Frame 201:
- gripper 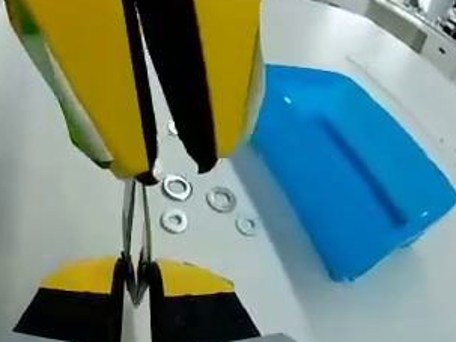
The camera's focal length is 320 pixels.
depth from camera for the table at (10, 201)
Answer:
144 mm
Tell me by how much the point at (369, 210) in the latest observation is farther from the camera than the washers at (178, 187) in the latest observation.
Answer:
46 mm
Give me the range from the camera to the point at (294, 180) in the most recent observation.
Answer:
217 mm
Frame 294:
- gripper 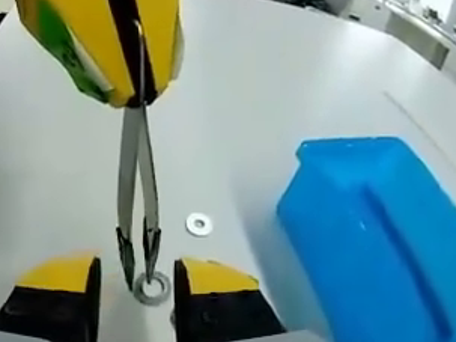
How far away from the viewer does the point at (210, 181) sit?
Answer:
218 mm
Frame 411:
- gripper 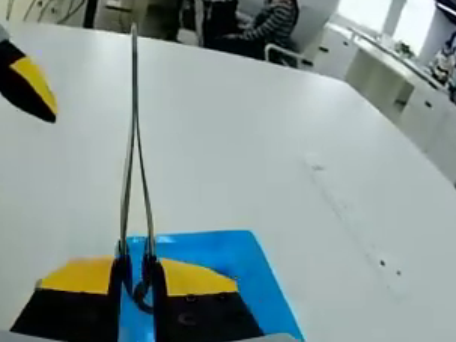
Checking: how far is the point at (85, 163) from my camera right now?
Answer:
333 mm
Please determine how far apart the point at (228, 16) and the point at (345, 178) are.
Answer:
2196 mm
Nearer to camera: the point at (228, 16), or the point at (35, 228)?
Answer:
the point at (35, 228)
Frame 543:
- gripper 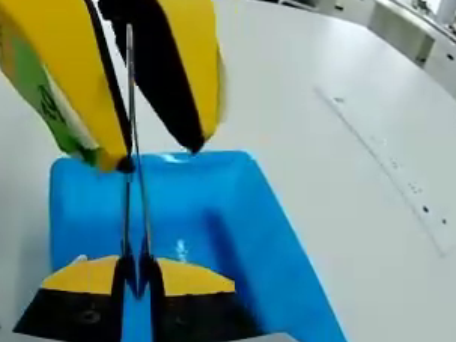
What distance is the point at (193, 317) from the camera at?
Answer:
81 mm
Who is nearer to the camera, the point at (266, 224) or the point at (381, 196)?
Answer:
the point at (266, 224)
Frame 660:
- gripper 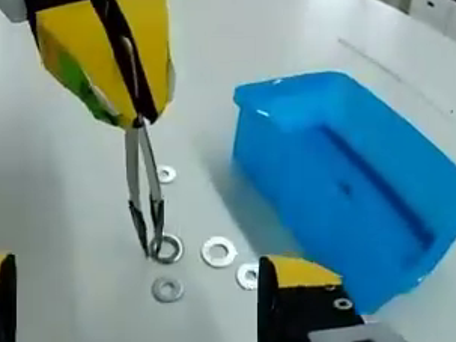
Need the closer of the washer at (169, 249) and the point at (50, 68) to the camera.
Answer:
the point at (50, 68)
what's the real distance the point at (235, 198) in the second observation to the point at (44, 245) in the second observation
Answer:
123 mm
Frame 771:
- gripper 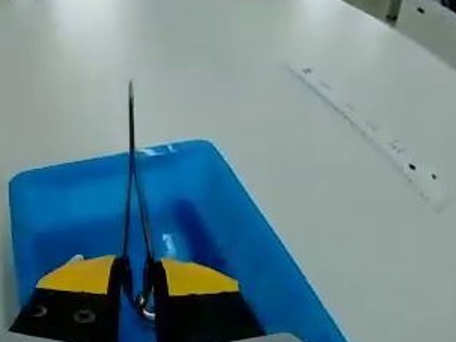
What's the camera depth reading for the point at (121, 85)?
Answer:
317 mm
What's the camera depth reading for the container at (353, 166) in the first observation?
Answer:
275 mm
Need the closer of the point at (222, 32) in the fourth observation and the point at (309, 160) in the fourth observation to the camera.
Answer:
the point at (309, 160) in the fourth observation
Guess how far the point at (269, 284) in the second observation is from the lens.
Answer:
175 mm
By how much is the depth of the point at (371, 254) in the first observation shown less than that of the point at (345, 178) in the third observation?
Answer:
386 mm
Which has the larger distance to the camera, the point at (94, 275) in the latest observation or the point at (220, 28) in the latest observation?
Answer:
the point at (220, 28) in the latest observation
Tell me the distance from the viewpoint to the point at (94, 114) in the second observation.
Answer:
230 mm
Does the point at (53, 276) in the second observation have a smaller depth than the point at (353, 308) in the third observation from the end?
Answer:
yes
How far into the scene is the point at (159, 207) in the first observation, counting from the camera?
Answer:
182 mm
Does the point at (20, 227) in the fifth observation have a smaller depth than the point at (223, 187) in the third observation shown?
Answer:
yes
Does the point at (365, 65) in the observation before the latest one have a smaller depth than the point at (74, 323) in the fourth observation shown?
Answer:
no
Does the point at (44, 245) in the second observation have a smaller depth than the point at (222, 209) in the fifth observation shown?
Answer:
yes
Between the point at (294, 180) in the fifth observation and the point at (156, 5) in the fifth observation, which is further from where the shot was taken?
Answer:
the point at (294, 180) in the fifth observation
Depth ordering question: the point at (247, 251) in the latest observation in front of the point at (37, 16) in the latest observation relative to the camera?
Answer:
yes
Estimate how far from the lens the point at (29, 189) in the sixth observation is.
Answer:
145 mm
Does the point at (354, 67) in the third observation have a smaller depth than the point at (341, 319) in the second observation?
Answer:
no
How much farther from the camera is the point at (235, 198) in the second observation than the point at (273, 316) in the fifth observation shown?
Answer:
134 mm
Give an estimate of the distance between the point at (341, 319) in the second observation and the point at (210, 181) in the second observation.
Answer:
125 mm
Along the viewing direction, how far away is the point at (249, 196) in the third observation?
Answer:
407 mm
